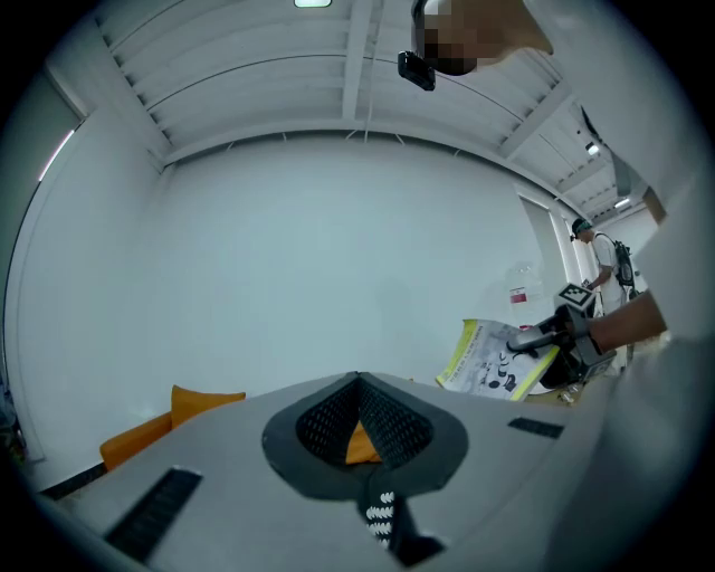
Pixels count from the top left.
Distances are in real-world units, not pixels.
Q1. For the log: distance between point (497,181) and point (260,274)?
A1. Just about 2.752 m.

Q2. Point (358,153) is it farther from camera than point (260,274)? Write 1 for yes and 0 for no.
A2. 1

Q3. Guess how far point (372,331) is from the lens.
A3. About 1.015 m.

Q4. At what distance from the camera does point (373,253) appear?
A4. Its depth is about 1.117 m.

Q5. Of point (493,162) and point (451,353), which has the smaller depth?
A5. Going with point (451,353).

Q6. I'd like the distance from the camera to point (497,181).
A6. It's about 1.531 m away.

